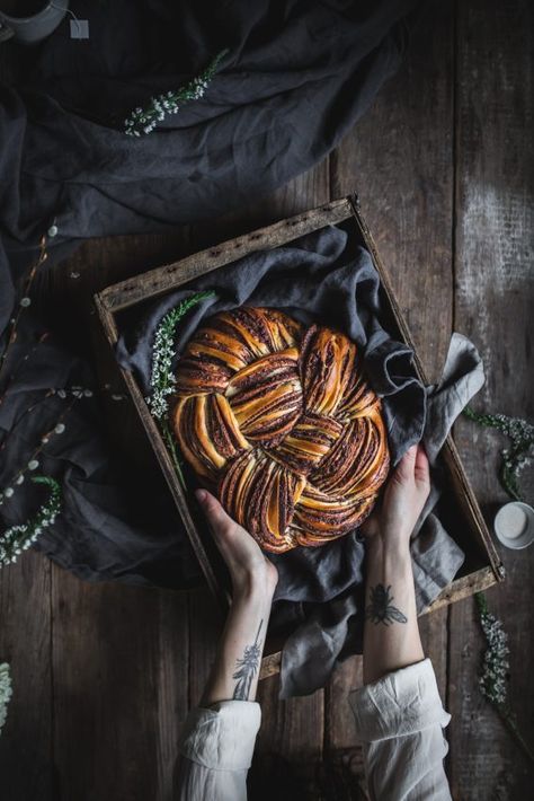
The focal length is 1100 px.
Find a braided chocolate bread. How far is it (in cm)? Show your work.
Pixel: (281, 427)
Opposite edges: (215, 316), (344, 533)
Apparent size = sqrt((344 - 215)**2 + (533 - 316)**2) = 252 px
True size ~ 27.2 cm
Distance from the camera = focal length * true size / apparent size = 1100 * 27.2 / 252 = 118.7 cm
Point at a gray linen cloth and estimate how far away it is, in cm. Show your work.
Pixel: (390, 370)
Opposite edges: (302, 238), (359, 648)
Apparent size = sqrt((359 - 302)**2 + (648 - 238)**2) = 414 px
True size ~ 46.7 cm
Distance from the camera = focal length * true size / apparent size = 1100 * 46.7 / 414 = 124.1 cm
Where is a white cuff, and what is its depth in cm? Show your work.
Pixel: (399, 704)
Opposite edges: (355, 720), (437, 689)
Apparent size = sqrt((437 - 355)**2 + (720 - 689)**2) = 88 px
True size ~ 9.5 cm
Distance from the camera = focal length * true size / apparent size = 1100 * 9.5 / 88 = 118.8 cm
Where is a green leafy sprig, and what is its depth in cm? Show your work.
Pixel: (167, 375)
Opposite edges: (183, 300), (183, 485)
Apparent size = 485 - 300 = 185 px
True size ~ 20.0 cm
Distance from the camera = focal length * true size / apparent size = 1100 * 20.0 / 185 = 118.9 cm
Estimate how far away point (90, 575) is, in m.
1.30
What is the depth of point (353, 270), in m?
1.22
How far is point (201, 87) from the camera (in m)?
1.21
